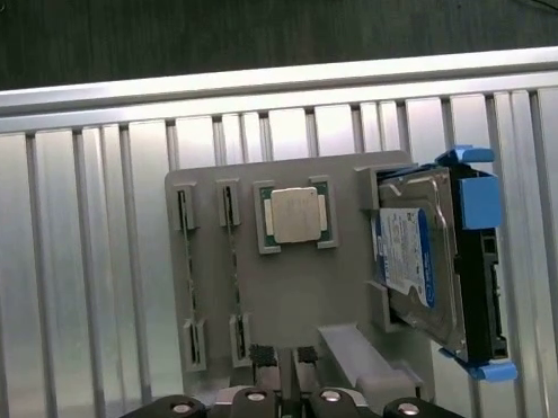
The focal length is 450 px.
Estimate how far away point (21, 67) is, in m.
1.20
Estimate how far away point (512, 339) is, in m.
0.38
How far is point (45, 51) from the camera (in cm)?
121.0
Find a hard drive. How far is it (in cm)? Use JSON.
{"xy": [435, 222], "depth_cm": 24.4}
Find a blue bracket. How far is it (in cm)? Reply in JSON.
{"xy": [493, 372], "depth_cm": 21.4}
